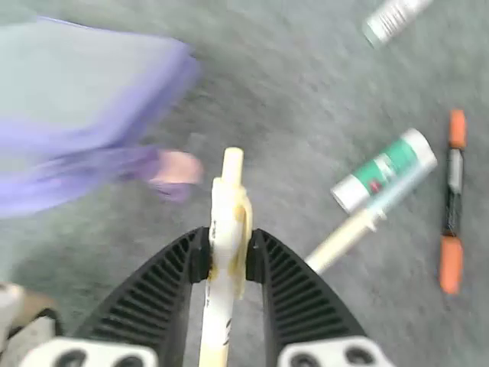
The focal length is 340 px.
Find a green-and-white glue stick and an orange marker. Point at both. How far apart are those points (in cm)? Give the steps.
Green-and-white glue stick: pixel (383, 169), depth ≈ 27.1 cm
Orange marker: pixel (454, 200), depth ≈ 28.1 cm
Difference in the image plane ≈ 6.6 cm
Depth difference = 28.1 - 27.1 = 1.0 cm
Straight-line distance = sqrt(difference in the image plane^2 + depth difference^2) = sqrt(6.6^2 + 1.0^2) = 6.7 cm
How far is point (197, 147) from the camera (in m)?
0.290
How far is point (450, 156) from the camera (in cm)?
28.6
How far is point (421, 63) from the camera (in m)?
0.287
